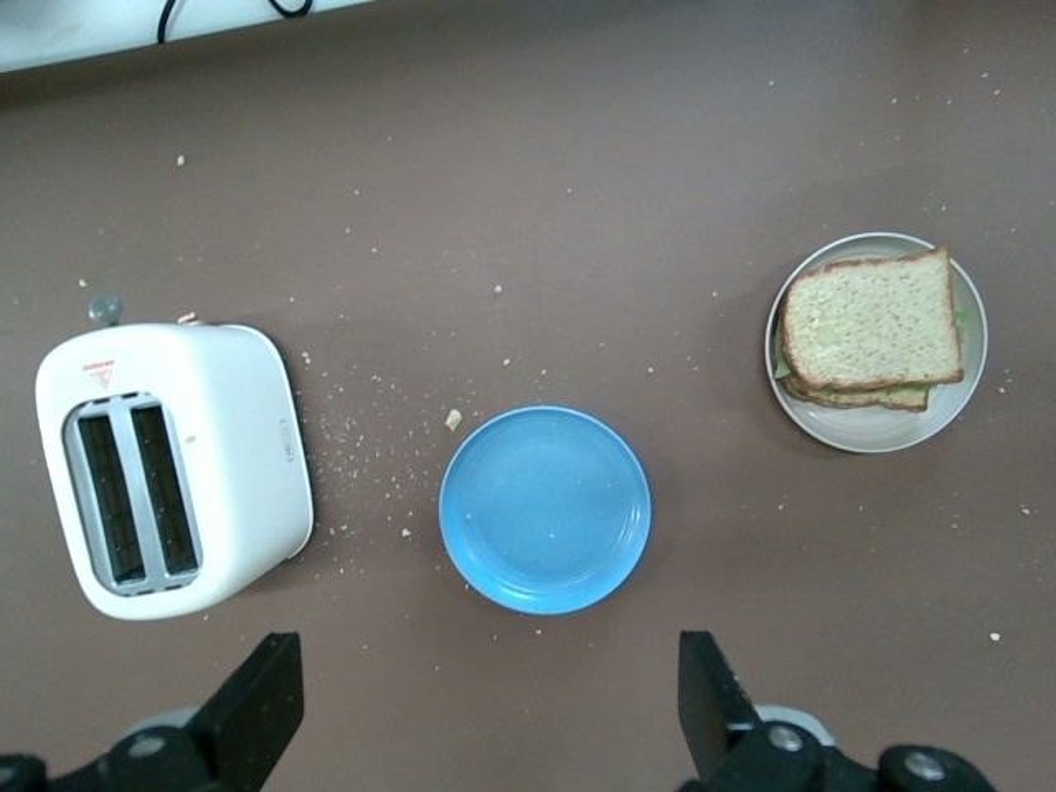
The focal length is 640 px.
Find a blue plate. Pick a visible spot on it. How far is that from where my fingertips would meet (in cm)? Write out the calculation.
Where the fingertips would meet: pixel (493, 644), depth ≈ 16.4 cm
Blue plate: pixel (545, 490), depth ≈ 61.4 cm
Forward = object depth - fingertip depth = 61.4 - 16.4 = 45.0 cm
Right of the fingertips ≈ 2.2 cm
Down from the fingertips ≈ 2.2 cm
Straight-line distance = sqrt(forward^2 + right^2 + down^2) = sqrt(45.0^2 + 2.2^2 + 2.2^2) = 45.1 cm
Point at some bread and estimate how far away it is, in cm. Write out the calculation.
Pixel: (870, 322)
Edges: (780, 342), (953, 318)
Size in the image = sqrt((953 - 780)^2 + (342 - 318)^2) = 175 px
True size ≈ 14.3 cm
Distance = focal length * true size / size in the image = 640 * 14.3 / 175 = 52.3 cm
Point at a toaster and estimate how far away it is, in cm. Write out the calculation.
Pixel: (170, 433)
Edges: (144, 324), (210, 605)
Size in the image = sqrt((210 - 144)^2 + (605 - 324)^2) = 289 px
True size ≈ 21.3 cm
Distance = focal length * true size / size in the image = 640 * 21.3 / 289 = 47.2 cm
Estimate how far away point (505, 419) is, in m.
0.597
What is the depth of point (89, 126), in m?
0.611
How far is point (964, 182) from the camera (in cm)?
58.6
